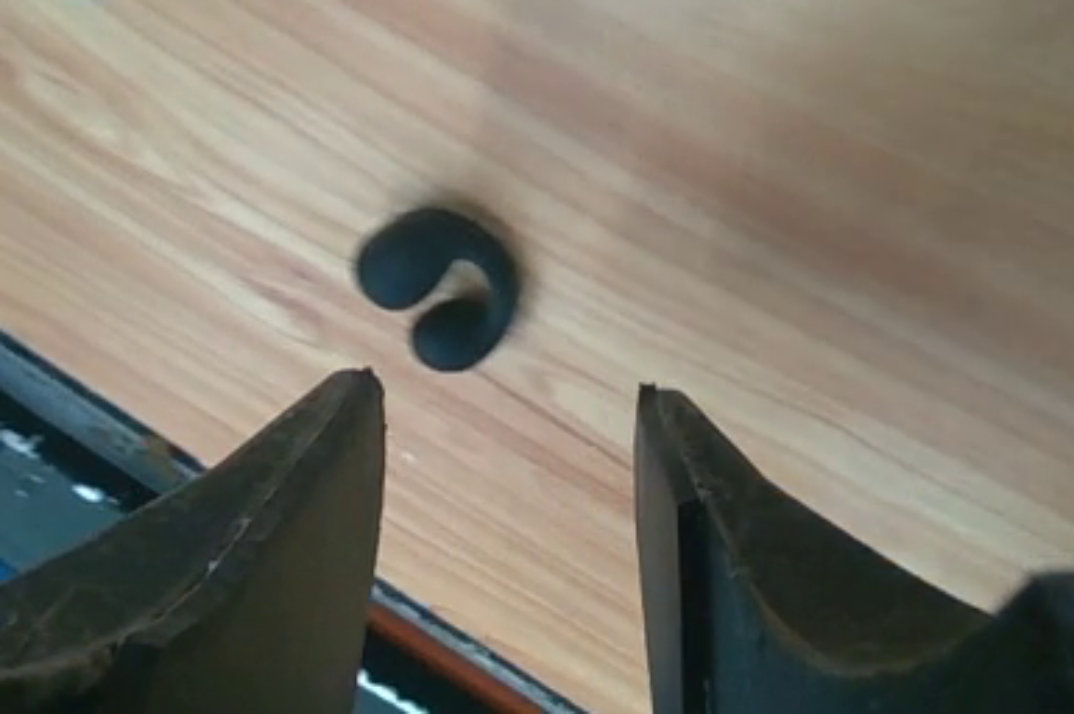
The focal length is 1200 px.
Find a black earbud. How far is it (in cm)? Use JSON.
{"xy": [436, 238], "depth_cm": 18.3}
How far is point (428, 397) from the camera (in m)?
0.211
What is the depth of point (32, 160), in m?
0.233
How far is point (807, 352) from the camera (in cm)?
16.8
